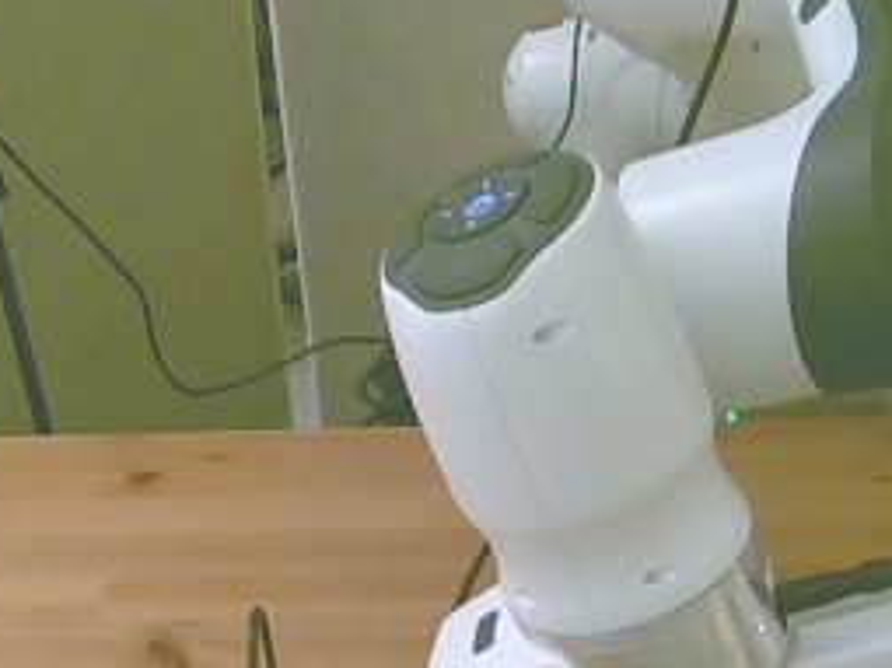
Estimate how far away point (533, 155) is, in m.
0.410
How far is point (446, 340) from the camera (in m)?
0.389
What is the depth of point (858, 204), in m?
0.417
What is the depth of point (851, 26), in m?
0.475
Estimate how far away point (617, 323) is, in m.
0.386
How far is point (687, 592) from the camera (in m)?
0.422
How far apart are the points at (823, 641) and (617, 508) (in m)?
0.102
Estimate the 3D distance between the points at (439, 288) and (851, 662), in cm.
18.8
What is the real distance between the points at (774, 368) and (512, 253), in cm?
11.8
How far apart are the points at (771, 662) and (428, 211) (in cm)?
18.3
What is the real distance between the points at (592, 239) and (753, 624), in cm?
13.8
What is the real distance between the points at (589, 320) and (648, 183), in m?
0.101
